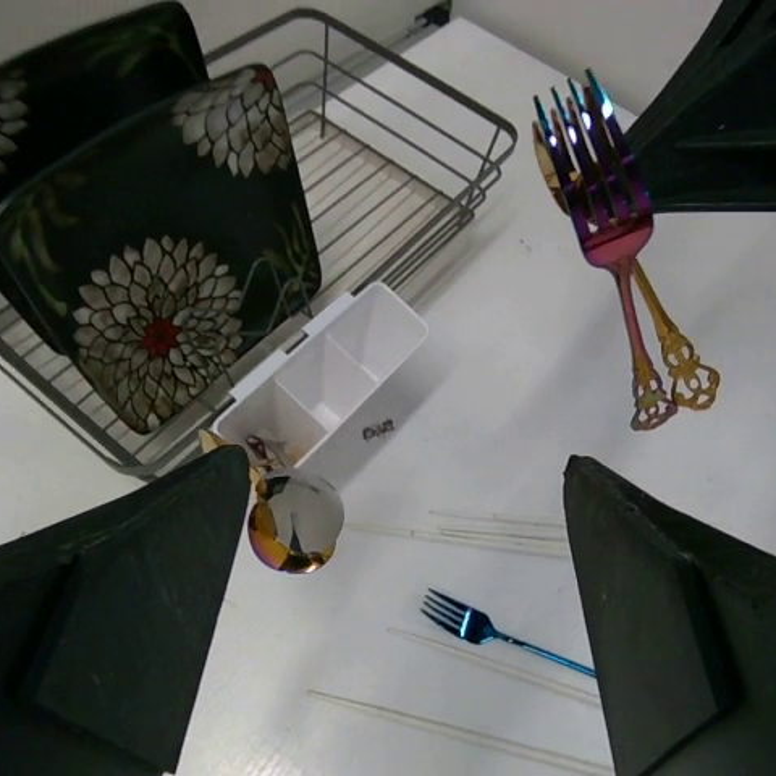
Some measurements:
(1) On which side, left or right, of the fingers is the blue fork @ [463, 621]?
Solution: Right.
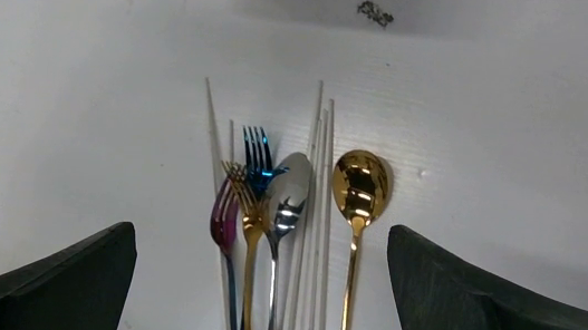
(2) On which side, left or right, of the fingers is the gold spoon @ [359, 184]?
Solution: Right.
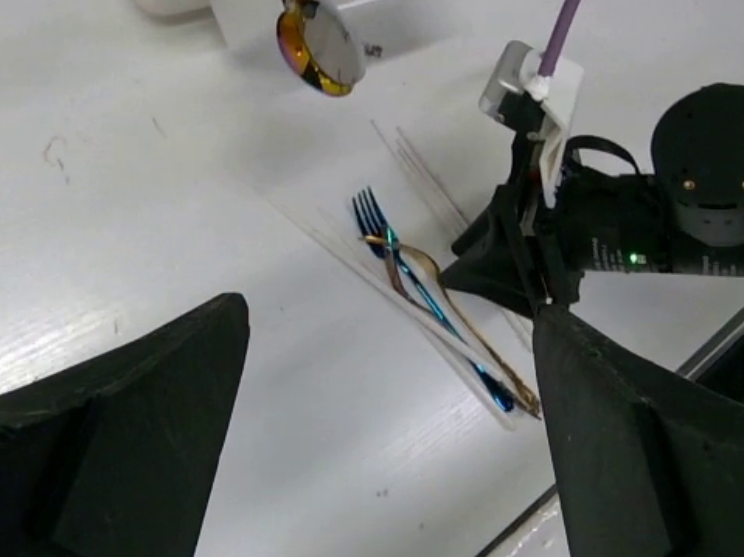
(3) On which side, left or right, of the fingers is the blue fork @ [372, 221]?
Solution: Left.
